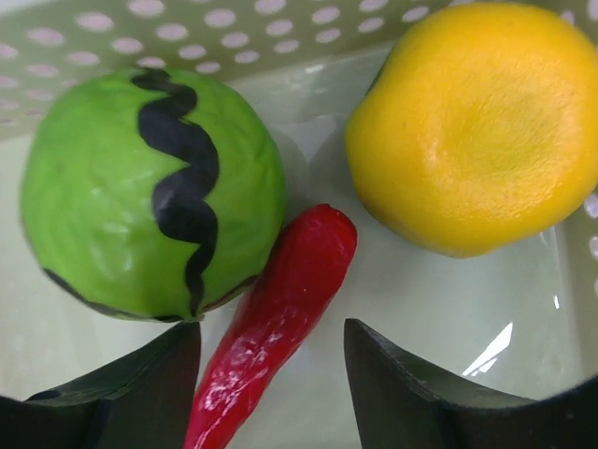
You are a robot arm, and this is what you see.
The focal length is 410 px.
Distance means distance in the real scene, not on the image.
Euclidean the point at (x=518, y=302)–the point at (x=226, y=276)	12 cm
Euclidean the point at (x=243, y=396)–the point at (x=429, y=346)	8 cm
Euclidean the point at (x=362, y=188)–the point at (x=411, y=41)	4 cm
shallower of the point at (x=243, y=396) and the point at (x=362, y=188)	the point at (x=362, y=188)
the point at (x=518, y=302) depth value	16 cm
the point at (x=411, y=41) depth (from camera)	11 cm
the point at (x=558, y=296) depth	16 cm
range to the point at (x=429, y=346)	17 cm
